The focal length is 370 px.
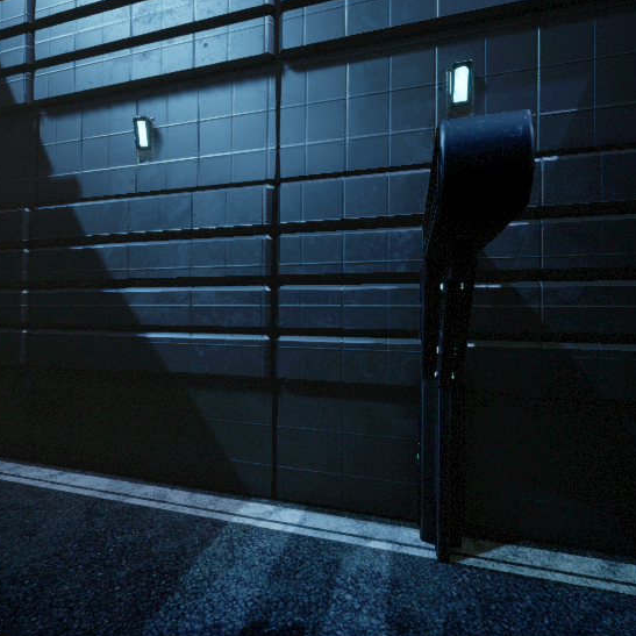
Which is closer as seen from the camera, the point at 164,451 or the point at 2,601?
the point at 2,601

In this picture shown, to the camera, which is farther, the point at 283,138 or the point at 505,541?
the point at 283,138

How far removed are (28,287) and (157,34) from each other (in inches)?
248

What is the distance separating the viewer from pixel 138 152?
770cm

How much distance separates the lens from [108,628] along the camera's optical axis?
402cm

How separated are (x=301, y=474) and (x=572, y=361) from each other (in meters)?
4.77

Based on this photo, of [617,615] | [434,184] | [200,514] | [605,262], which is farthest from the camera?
[200,514]

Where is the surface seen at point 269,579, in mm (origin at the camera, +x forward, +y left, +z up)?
(4905, 655, -3440)

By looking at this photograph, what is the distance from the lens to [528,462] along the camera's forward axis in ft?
19.7

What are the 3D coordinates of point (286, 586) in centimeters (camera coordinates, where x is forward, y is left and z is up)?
(480, 42, -344)

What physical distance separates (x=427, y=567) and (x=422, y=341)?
3135 millimetres

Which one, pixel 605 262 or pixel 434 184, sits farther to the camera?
pixel 605 262

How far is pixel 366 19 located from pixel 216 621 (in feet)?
29.7

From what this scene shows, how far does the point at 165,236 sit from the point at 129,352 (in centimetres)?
251

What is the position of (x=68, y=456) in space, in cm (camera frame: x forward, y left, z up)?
(812, 565, -312)

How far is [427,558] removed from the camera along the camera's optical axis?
549 cm

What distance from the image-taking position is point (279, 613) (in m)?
4.36

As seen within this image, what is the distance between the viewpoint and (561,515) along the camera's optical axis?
232 inches

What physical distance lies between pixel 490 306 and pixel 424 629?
4.28 metres

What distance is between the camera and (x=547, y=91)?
5.95 metres

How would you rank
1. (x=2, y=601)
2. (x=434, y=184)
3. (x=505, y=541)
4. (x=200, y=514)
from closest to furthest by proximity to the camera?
(x=434, y=184)
(x=2, y=601)
(x=505, y=541)
(x=200, y=514)

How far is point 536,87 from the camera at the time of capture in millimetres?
5981

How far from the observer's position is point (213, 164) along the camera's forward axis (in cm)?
729
